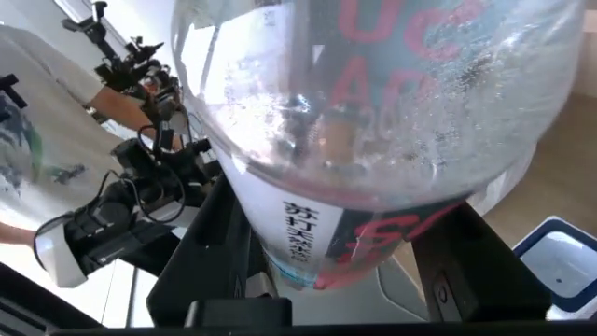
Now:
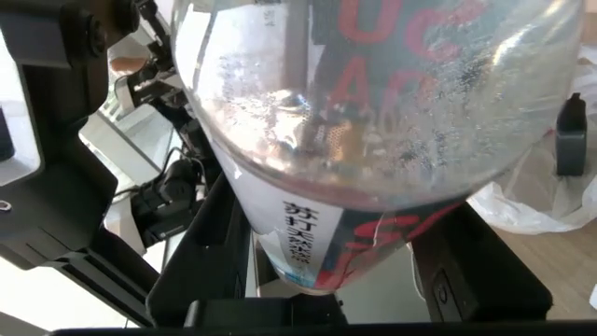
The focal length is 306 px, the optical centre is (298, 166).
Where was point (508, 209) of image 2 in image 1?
hidden
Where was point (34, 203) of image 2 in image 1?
out of view
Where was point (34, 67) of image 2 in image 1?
out of view
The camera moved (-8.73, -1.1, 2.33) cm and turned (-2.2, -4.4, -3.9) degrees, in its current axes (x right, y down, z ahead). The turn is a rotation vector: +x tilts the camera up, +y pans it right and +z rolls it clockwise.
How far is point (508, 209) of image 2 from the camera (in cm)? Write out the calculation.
Same point in image 1: hidden, so can't triangulate
Depth ≈ 49.8 cm
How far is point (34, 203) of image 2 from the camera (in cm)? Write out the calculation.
Same point in image 1: out of view, so can't triangulate
Depth ≈ 19.6 cm
